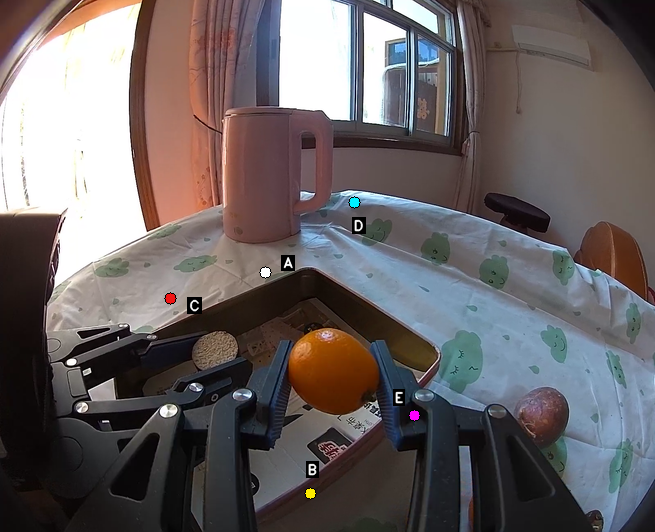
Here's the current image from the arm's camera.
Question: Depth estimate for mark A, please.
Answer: Approximately 12.3 inches.

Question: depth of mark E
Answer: Approximately 2.7 inches.

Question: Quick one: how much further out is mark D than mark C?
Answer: Approximately 5.8 inches.

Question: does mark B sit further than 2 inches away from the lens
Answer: Yep.

